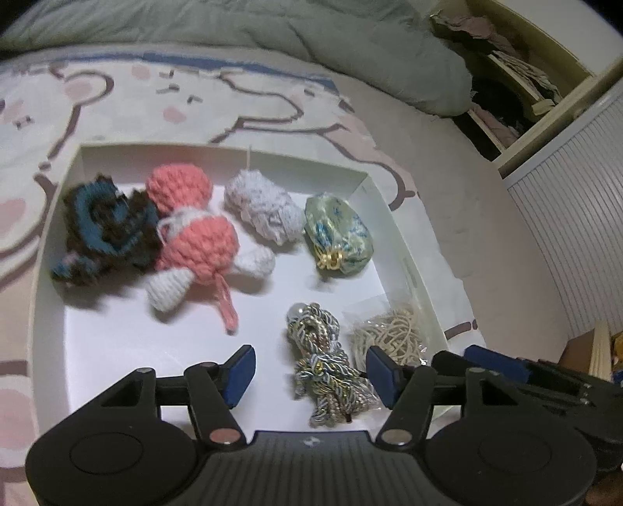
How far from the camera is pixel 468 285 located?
1.434ft

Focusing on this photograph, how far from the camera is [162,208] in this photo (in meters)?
0.198

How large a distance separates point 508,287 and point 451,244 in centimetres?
19.2

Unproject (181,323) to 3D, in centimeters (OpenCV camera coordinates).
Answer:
(-9.5, 2.9, 19.7)

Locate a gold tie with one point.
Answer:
(333, 260)

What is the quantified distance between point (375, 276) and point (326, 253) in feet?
0.267

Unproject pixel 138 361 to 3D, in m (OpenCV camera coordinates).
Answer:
(-0.119, 0.053, 0.171)

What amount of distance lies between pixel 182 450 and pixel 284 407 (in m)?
0.162

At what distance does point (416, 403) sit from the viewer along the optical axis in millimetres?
75

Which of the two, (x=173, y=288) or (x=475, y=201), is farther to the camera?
(x=475, y=201)

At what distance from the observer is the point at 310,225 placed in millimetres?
267

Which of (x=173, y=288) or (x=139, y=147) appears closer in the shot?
(x=173, y=288)

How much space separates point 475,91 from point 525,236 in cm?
69.5

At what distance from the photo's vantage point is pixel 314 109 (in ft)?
1.409

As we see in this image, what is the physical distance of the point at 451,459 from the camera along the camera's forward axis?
0.048 metres

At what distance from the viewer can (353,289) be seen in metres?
0.290

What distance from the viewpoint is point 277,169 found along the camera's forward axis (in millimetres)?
281

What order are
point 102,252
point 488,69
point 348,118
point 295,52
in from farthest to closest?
point 488,69
point 295,52
point 348,118
point 102,252
